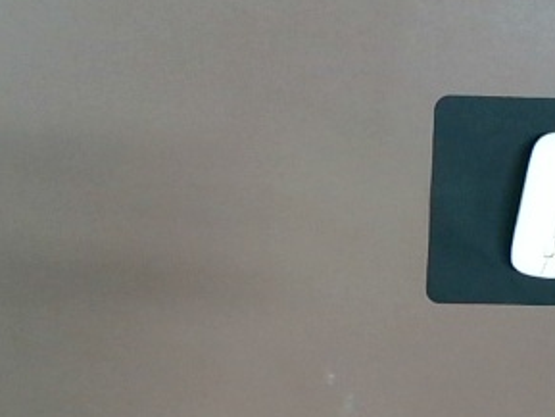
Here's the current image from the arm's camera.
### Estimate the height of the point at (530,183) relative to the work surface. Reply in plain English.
Its height is 0.7 inches.

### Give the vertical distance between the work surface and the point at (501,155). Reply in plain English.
Its height is 0.0 inches.

